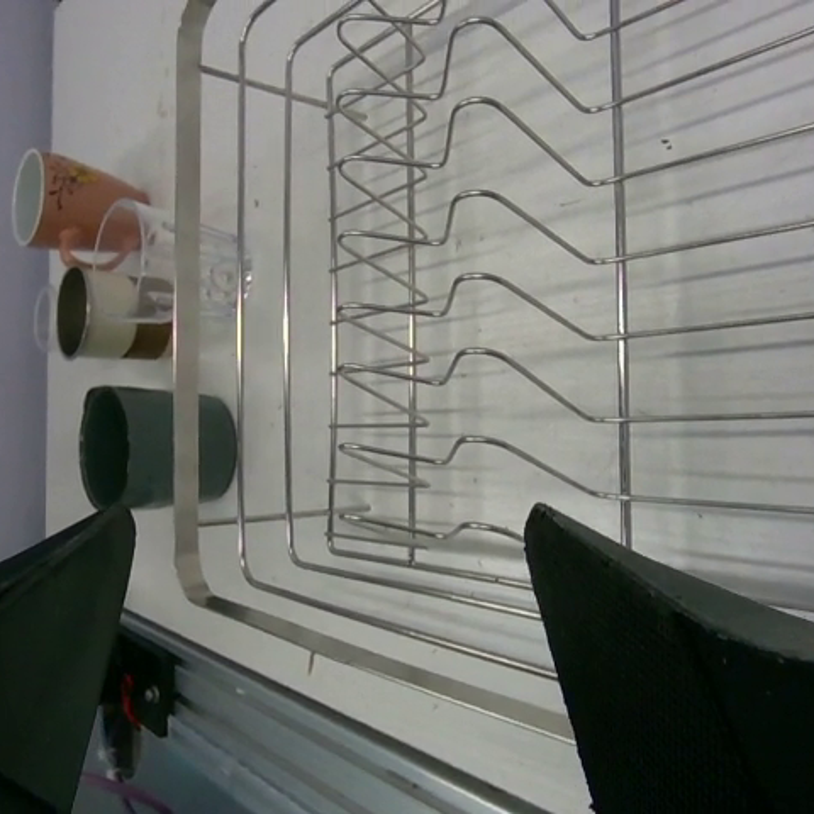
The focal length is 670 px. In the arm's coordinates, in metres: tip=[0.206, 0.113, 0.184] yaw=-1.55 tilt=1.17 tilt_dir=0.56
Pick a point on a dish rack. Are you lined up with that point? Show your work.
Dish rack: at (646, 372)
Spot straight below the gripper: (669, 473)
Gap right in the picture ≈ -0.008 m
Gap up in the picture ≈ 0.041 m
Picture right, in the arm's axes = (cos(yaw), sin(yaw)) = (cos(-1.55), sin(-1.55)) = (0.021, -1.000)
Picture up, in the arm's axes = (-sin(yaw), cos(yaw)) = (1.000, 0.021)
Move = gap right · picture right + gap up · picture up = -0.008 · (0.021, -1.000) + 0.041 · (1.000, 0.021) = (0.041, 0.009) m
New position = tip + move = (0.206, 0.113) + (0.041, 0.009) = (0.247, 0.122) m
Distance to move = √(0.041² + 0.009²) = 0.042 m
Lined up (within 0.02 m)? 0.042 ≥ 0.02, so no
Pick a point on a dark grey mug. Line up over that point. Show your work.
Dark grey mug: at (126, 428)
Spot straight below the gripper: (669, 473)
Gap right in the picture ≈ -0.306 m
Gap up in the picture ≈ 0.022 m
Picture right, in the arm's axes = (cos(yaw), sin(yaw)) = (cos(-1.55), sin(-1.55)) = (0.021, -1.000)
Picture up, in the arm's axes = (-sin(yaw), cos(yaw)) = (1.000, 0.021)
Move = gap right · picture right + gap up · picture up = -0.306 · (0.021, -1.000) + 0.022 · (1.000, 0.021) = (0.016, 0.306) m
New position = tip + move = (0.206, 0.113) + (0.016, 0.306) = (0.222, 0.419) m
Distance to move = √(0.016² + 0.306²) = 0.306 m
Lined up already (within 0.02 m)? 0.306 ≥ 0.02, so no
